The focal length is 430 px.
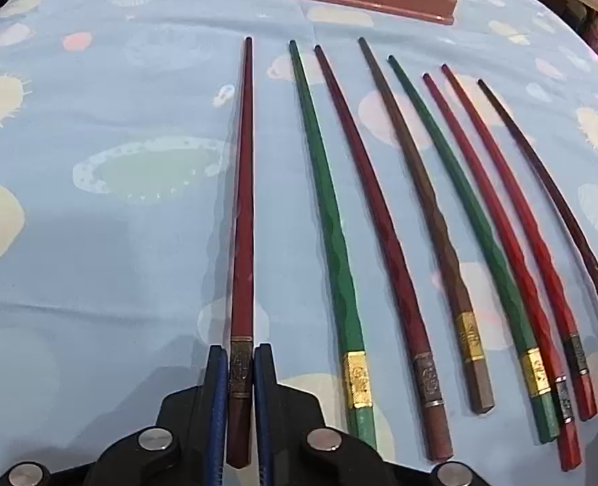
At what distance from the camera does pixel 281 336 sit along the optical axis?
146 mm

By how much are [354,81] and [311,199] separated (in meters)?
0.101

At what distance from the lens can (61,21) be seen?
0.782 ft

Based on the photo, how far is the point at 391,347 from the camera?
0.496 feet

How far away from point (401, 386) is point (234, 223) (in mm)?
90

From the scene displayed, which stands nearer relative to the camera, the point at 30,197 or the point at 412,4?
the point at 30,197

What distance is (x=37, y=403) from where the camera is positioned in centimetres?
11.4

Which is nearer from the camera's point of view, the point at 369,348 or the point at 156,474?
the point at 156,474

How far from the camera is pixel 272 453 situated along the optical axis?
0.072 m

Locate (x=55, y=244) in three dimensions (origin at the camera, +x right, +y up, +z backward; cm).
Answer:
(-9.5, -0.1, -14.7)

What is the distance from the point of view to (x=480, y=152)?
0.227m

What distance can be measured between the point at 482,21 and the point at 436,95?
199 millimetres

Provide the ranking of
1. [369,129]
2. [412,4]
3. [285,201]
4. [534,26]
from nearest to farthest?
[285,201], [369,129], [412,4], [534,26]

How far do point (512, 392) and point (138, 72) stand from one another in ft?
0.803

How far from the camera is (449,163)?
21.1 cm

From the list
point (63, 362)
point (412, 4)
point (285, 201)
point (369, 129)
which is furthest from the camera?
point (412, 4)

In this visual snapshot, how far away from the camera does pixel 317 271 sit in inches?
6.43

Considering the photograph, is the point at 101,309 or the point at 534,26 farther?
the point at 534,26

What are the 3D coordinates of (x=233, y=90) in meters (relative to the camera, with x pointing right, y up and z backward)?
(-0.034, 0.082, -0.215)

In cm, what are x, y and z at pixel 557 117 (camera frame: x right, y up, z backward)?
(20.6, 9.6, -27.8)

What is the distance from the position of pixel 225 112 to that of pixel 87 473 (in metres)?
0.180

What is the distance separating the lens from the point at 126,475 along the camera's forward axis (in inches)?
2.27

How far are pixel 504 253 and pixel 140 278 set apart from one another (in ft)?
0.538
